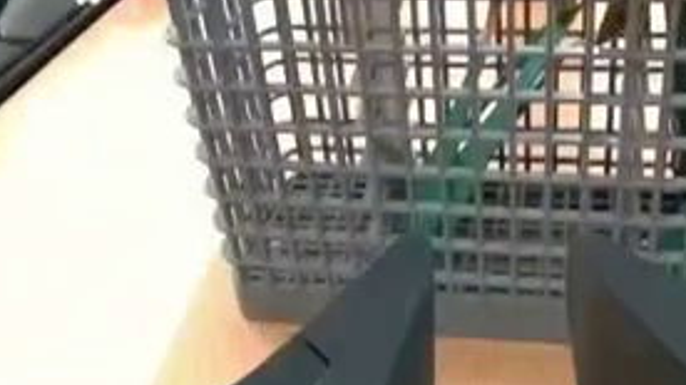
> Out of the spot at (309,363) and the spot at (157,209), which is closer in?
The spot at (309,363).
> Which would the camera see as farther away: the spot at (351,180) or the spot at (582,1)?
The spot at (351,180).
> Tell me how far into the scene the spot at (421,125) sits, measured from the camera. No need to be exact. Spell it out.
Two hundred forty-six millimetres.
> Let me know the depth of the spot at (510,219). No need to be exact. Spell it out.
Two hundred fifty-eight millimetres.
